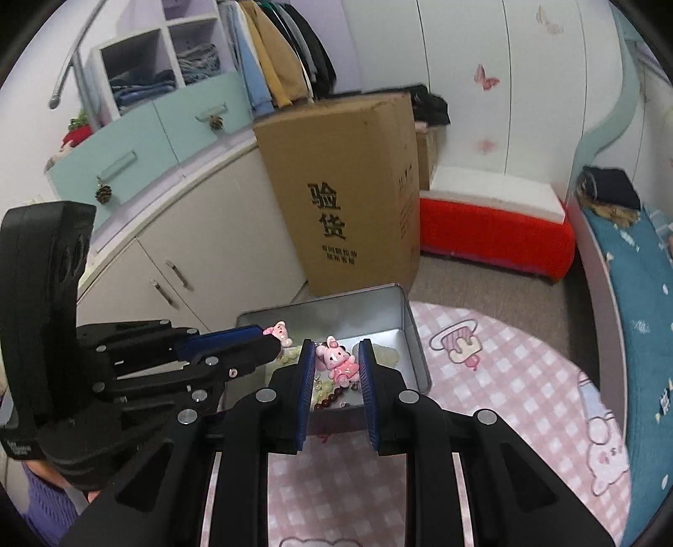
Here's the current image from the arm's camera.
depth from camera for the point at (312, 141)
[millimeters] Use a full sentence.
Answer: The camera is separated from the point at (312, 141) by 663 millimeters.
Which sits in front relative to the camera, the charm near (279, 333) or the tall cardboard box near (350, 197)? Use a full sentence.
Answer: Looking at the charm near (279, 333) and the tall cardboard box near (350, 197), what sits nearer the lens is the charm.
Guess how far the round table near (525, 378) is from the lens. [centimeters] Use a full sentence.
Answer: The round table near (525, 378) is at a depth of 18.0 centimeters.
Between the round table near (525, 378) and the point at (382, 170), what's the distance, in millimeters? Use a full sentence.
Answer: The point at (382, 170) lies at a distance from the round table near (525, 378) of about 617 millimeters.
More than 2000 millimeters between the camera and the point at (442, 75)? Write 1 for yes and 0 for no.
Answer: 0
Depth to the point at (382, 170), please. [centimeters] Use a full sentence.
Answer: The point at (382, 170) lies at roughly 65.4 centimeters from the camera.
